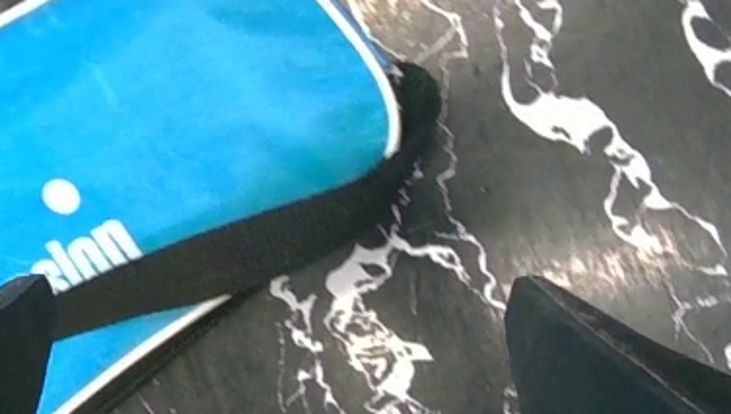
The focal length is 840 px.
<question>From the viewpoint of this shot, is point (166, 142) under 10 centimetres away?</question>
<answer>no</answer>
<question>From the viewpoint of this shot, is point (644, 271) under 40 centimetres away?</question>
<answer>yes</answer>
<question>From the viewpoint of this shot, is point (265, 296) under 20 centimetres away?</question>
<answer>no</answer>
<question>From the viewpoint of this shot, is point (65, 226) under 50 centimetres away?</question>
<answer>yes</answer>
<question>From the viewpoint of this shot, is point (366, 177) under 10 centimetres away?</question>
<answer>no</answer>
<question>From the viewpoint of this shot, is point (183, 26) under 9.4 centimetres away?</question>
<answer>no</answer>
